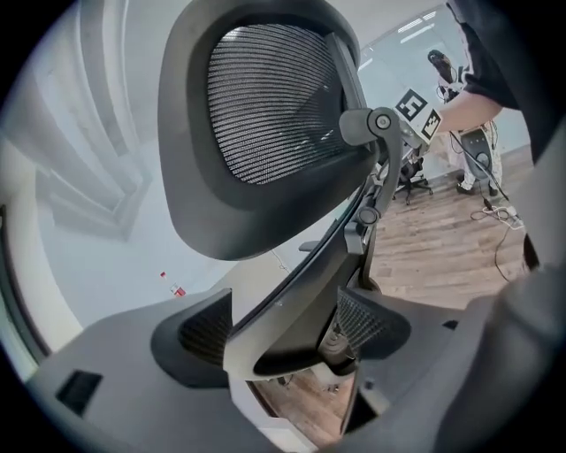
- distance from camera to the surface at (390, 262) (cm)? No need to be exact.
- 107 cm
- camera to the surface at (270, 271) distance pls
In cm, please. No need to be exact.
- 120 cm
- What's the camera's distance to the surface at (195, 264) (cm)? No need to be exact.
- 108 cm
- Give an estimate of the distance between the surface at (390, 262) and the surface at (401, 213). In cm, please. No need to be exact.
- 91 cm
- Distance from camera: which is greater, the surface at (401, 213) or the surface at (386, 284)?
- the surface at (401, 213)
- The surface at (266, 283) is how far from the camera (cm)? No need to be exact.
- 114 cm
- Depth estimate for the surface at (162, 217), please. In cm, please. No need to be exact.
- 97 cm
